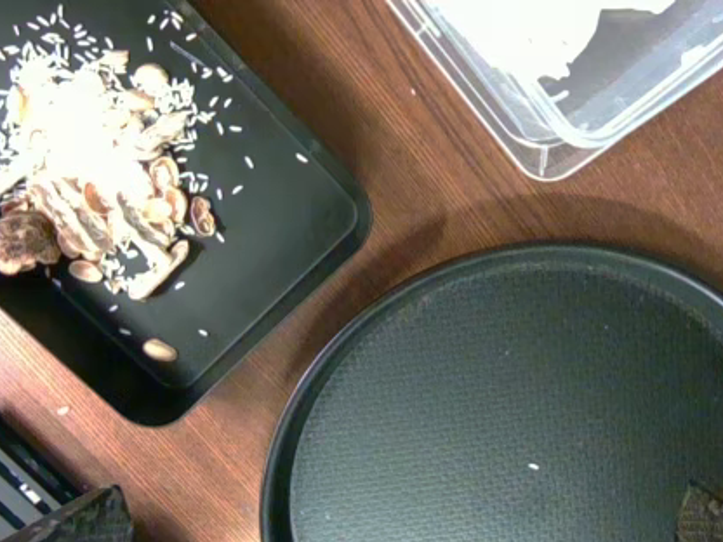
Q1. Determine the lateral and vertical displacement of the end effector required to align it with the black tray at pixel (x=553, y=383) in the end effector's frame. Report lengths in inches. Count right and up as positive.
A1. (3.7, -5.1)

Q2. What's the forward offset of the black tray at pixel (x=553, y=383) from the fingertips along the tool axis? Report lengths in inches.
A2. 9.4

